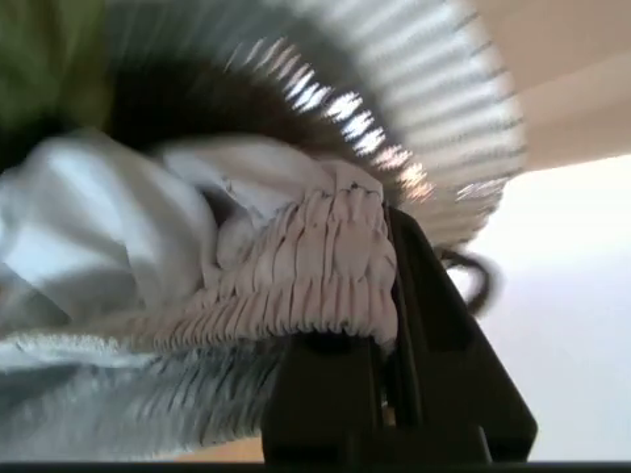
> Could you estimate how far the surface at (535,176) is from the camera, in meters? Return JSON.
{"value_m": 0.865}
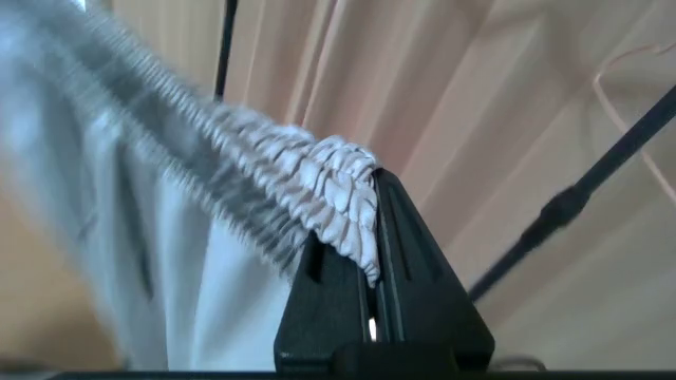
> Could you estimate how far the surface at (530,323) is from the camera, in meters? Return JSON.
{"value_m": 0.733}
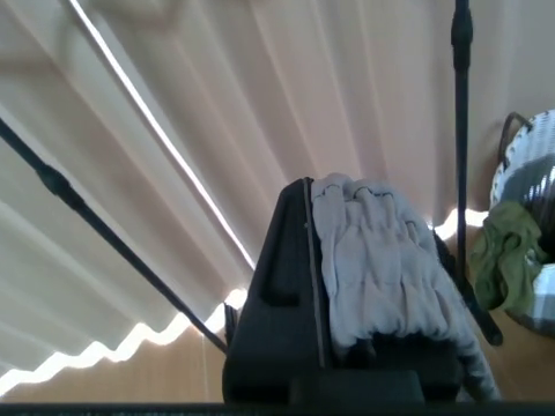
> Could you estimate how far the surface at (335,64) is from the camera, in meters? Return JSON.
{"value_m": 0.804}
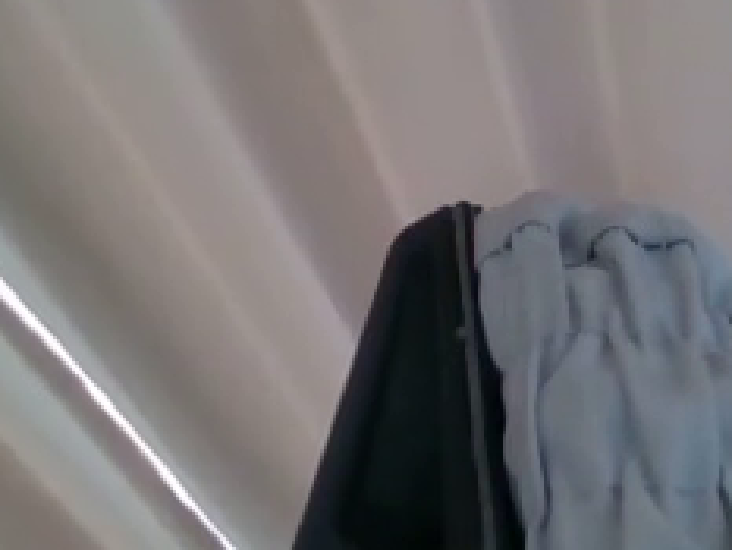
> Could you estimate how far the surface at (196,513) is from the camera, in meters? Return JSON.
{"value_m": 1.016}
